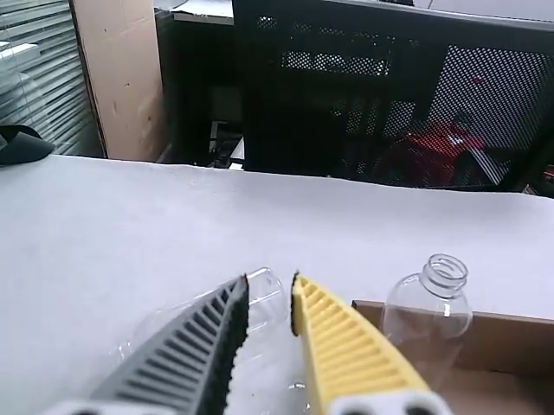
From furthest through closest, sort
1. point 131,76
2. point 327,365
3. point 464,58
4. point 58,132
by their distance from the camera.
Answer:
point 131,76 → point 58,132 → point 464,58 → point 327,365

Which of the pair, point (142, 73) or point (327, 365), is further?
point (142, 73)

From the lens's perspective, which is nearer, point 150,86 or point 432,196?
point 432,196

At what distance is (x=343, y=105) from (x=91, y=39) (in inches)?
24.22

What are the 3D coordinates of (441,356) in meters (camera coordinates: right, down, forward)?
(0.081, 0.074, 0.194)

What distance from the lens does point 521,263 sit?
14.37 inches

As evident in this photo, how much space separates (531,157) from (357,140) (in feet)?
0.79

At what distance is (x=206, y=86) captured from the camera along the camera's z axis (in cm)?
157.1

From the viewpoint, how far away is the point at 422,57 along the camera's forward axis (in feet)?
1.55

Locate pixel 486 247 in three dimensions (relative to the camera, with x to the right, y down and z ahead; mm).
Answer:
(202, 39, 381)

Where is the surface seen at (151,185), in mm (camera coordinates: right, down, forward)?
(-135, -24, 420)

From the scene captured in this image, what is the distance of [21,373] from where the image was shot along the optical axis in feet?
0.78

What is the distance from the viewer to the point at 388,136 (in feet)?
1.84

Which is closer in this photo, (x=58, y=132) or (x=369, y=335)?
(x=369, y=335)

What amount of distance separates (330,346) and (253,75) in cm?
46.5

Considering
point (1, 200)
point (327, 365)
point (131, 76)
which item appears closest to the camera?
point (327, 365)

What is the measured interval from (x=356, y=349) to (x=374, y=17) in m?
0.42

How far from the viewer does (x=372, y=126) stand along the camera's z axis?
0.55 metres

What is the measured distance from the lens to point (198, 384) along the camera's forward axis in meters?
0.08

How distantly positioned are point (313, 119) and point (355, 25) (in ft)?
0.47

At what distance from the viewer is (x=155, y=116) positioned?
121.2 centimetres

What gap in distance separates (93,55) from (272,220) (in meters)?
0.70

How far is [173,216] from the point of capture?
1.243ft
